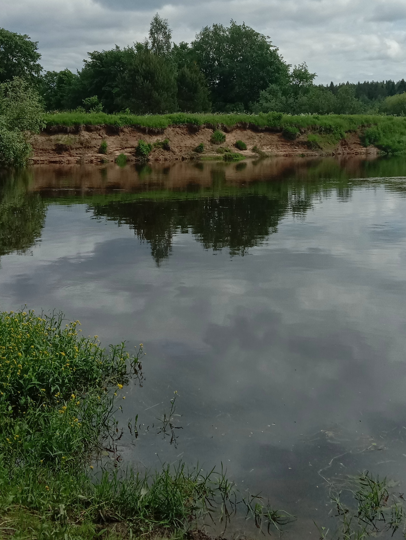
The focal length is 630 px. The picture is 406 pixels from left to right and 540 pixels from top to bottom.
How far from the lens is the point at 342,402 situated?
8.16m

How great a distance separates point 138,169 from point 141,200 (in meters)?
17.7

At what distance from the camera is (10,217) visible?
75.8ft

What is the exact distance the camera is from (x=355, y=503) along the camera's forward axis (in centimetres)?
617

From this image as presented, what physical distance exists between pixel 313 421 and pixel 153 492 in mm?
2359

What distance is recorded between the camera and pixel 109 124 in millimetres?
53146

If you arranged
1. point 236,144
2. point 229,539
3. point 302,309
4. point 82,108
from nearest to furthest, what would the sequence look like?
point 229,539, point 302,309, point 236,144, point 82,108

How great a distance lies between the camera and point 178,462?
693 centimetres

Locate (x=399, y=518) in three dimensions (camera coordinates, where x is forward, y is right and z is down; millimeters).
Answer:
(5922, 1772, 2212)

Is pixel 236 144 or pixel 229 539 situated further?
pixel 236 144

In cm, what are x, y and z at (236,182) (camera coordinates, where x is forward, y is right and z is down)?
(3483, 186, -487)

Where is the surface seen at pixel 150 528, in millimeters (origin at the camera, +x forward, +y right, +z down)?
(5734, -433, 2170)

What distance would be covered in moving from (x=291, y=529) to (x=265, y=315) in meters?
6.05

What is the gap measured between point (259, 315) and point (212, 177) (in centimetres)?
2700

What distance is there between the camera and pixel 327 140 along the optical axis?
61.7 metres

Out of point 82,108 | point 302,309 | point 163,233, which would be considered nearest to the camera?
point 302,309

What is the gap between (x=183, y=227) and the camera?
21011mm

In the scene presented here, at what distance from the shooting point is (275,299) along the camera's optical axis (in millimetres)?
12703

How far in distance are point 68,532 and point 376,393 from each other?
4458 mm

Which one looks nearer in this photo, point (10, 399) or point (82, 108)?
point (10, 399)

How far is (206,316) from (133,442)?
14.7 feet

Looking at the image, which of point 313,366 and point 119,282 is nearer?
point 313,366

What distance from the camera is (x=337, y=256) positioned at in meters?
16.4
